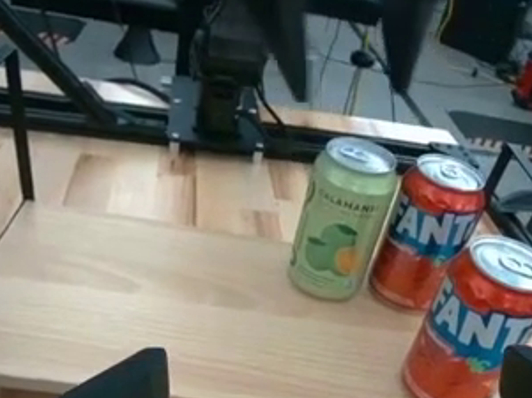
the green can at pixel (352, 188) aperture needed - 62 mm.
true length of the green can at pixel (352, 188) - 129 mm.
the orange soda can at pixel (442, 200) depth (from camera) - 424 mm.
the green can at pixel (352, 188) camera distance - 412 mm.
